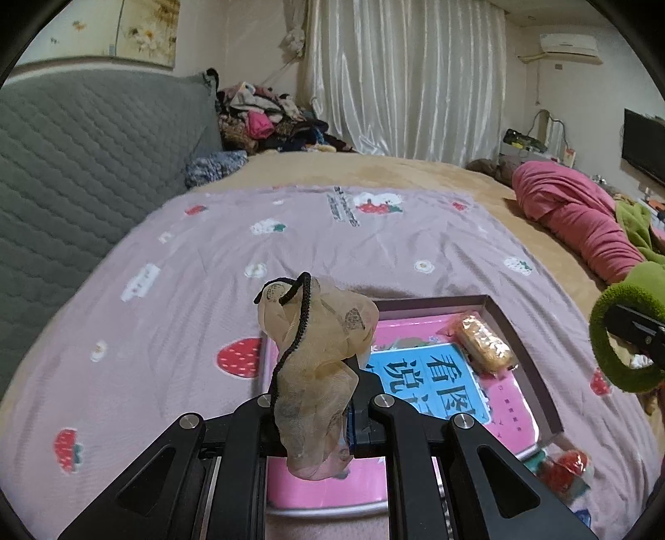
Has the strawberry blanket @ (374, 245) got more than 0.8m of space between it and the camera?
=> no
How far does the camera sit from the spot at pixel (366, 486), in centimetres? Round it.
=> 17cm
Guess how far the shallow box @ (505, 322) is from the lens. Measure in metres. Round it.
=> 0.28m
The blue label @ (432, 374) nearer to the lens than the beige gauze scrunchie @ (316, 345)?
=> no
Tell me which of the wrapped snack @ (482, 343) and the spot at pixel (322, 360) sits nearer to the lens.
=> the spot at pixel (322, 360)
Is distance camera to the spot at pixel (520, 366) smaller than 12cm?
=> no
